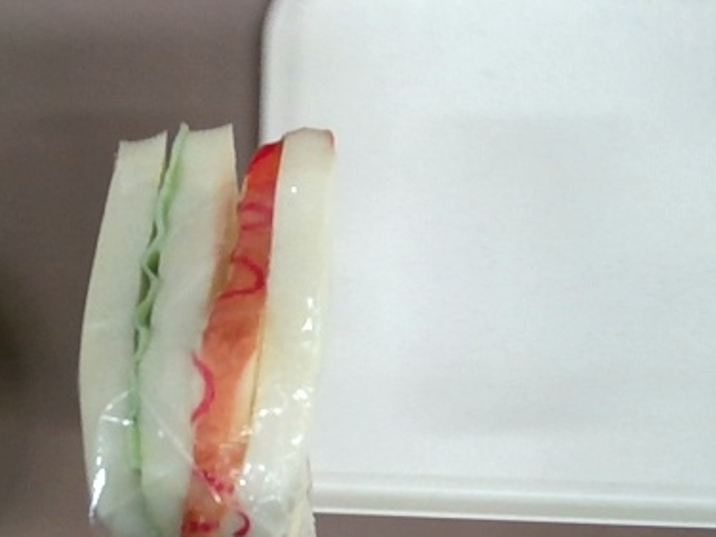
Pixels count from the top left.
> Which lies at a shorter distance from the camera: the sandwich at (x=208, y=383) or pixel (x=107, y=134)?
sandwich at (x=208, y=383)
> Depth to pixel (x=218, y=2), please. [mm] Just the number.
298
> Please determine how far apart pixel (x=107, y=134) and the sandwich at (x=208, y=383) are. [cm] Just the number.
21.0
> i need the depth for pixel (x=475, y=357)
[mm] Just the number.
365
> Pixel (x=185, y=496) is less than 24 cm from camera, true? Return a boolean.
true
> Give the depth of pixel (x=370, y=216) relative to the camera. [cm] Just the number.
33.3
